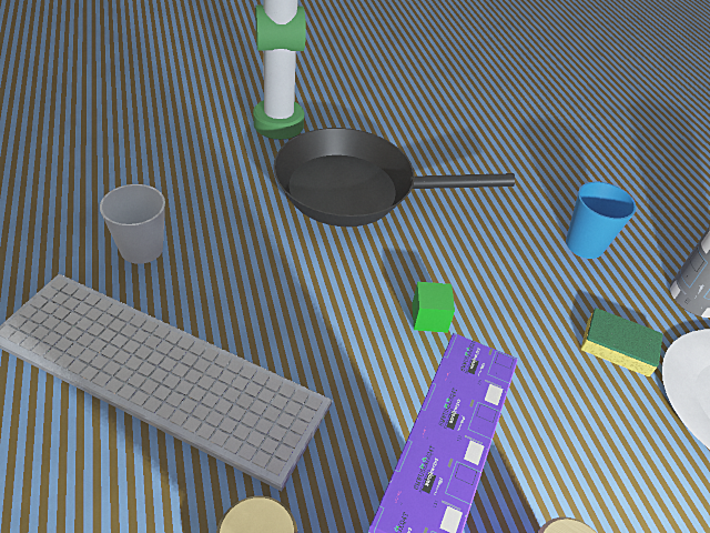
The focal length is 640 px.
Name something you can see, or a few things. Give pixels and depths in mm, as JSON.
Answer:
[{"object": "keyboard", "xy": [168, 379], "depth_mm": 805}, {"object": "block", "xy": [433, 307], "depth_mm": 887}, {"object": "cup", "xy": [594, 227], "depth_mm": 1001}]

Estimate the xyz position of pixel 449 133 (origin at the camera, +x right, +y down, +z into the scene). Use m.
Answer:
(0.188, -0.262, 1.269)

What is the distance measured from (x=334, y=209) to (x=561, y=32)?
933 millimetres

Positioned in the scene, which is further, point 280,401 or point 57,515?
point 280,401

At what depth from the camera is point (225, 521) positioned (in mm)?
673

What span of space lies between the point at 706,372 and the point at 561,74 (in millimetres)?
819

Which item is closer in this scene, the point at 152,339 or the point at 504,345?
the point at 152,339

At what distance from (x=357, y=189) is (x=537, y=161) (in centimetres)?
37.1

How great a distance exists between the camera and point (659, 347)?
902 millimetres

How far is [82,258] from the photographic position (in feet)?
3.12

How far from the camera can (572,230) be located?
1044 mm

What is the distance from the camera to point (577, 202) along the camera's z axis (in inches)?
39.95

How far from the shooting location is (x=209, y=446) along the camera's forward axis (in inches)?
29.56

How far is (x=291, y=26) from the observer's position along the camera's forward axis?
1.06 metres

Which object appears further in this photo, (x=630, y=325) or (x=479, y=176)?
(x=479, y=176)

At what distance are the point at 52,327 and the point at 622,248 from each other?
35.08 inches

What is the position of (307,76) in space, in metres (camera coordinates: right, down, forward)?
(-0.100, -0.405, 1.367)

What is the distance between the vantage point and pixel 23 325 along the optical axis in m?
0.84
